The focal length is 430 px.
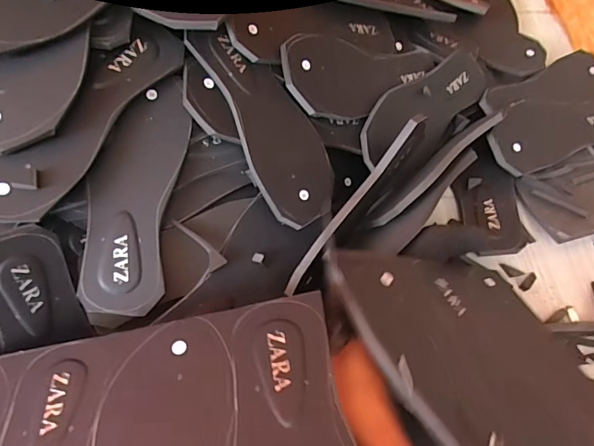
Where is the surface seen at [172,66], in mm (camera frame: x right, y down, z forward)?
(-132, -165, 443)

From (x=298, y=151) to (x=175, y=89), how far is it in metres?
0.150

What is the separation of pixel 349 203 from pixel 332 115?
122 mm

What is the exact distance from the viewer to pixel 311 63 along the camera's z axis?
507mm

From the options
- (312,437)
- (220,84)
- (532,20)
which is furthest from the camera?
(532,20)

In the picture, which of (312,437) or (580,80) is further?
(580,80)

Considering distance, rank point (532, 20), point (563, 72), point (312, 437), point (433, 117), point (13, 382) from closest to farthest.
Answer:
point (312, 437) → point (13, 382) → point (433, 117) → point (563, 72) → point (532, 20)

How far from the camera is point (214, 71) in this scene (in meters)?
0.456

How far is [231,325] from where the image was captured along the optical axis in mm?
343

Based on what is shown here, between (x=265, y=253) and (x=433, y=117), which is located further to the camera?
(x=433, y=117)

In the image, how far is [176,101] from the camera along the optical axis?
1.487 feet

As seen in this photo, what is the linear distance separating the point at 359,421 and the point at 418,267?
19.5cm

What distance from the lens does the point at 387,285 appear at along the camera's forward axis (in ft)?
1.350

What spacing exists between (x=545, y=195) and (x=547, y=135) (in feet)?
0.316

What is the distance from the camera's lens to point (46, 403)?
310mm

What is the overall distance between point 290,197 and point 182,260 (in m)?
0.134

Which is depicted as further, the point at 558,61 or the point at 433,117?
the point at 558,61

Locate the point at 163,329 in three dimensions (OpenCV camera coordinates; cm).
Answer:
(-11.0, 8.7, 34.4)

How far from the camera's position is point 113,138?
428 mm

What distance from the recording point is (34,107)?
1.228ft

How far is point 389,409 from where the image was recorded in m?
0.326

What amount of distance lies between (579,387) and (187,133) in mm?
458

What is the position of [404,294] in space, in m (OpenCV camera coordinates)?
(0.101, 0.068, 0.413)
